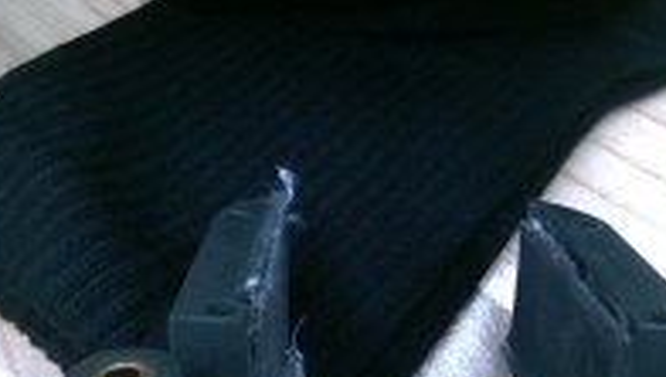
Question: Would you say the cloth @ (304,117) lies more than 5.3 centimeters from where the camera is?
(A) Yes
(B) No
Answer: A

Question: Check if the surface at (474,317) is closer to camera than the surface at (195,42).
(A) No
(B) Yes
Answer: B

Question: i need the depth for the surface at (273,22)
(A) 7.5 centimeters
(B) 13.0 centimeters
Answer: B

